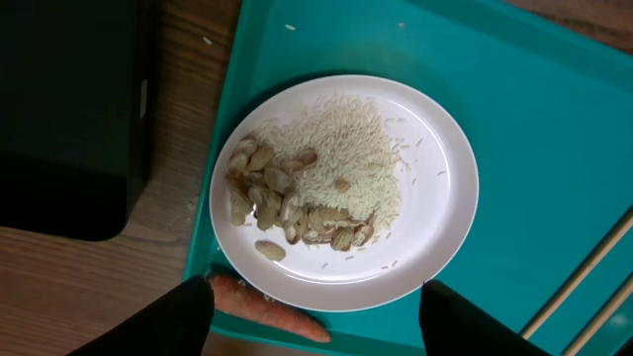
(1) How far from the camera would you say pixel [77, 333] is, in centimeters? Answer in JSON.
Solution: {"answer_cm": 29.3}
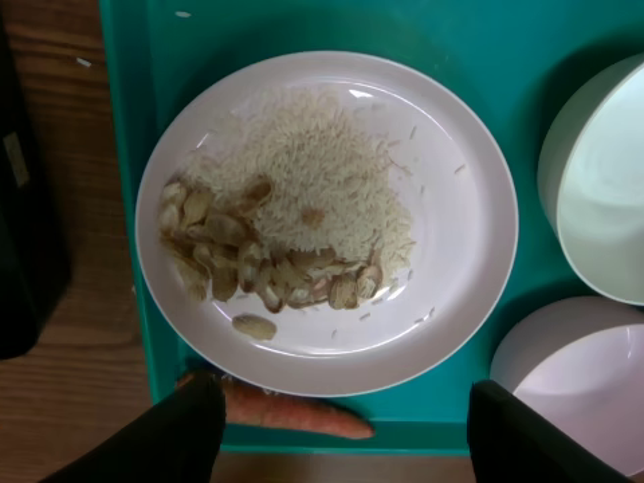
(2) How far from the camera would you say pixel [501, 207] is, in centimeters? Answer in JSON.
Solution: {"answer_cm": 21.0}
